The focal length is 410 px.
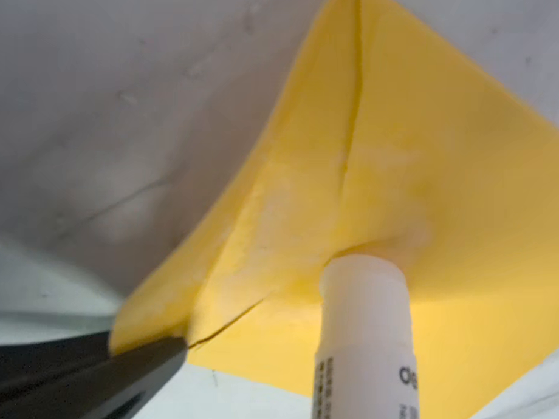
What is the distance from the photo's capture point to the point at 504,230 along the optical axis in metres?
0.098

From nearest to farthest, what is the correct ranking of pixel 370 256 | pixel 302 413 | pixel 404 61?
pixel 404 61 < pixel 370 256 < pixel 302 413

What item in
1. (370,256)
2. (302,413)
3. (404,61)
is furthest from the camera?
(302,413)

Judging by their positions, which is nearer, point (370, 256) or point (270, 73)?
point (270, 73)

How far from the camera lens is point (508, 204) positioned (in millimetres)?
94

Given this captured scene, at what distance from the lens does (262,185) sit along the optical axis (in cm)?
9.8

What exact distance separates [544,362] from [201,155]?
12.7cm

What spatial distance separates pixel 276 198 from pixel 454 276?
5.4cm

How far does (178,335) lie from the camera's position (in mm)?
123

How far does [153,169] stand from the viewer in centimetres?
10.1

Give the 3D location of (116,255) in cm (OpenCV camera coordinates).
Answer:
(-4.0, 1.2, 11.5)

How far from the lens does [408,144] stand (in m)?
0.090

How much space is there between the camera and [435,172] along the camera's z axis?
9.2 centimetres

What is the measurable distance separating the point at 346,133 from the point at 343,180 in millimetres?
11

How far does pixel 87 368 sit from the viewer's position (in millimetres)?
102

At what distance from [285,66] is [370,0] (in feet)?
0.064

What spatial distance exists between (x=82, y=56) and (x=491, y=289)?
0.110m

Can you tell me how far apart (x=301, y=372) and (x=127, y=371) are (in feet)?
0.178

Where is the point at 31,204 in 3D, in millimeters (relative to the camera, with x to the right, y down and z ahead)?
(-56, 0, 109)

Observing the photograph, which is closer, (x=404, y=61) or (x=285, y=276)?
(x=404, y=61)

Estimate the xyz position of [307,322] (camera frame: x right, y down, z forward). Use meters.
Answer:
(0.009, 0.032, 0.122)

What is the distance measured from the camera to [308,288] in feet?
0.378

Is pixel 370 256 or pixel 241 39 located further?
pixel 370 256
